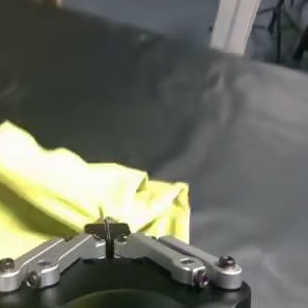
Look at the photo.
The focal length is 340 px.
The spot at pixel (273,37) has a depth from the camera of 2198 millimeters.
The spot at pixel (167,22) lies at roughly 2361 millimeters from the camera.
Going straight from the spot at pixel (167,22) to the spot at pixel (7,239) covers 2324 millimeters.
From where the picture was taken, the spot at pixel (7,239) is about 265 millimeters away.
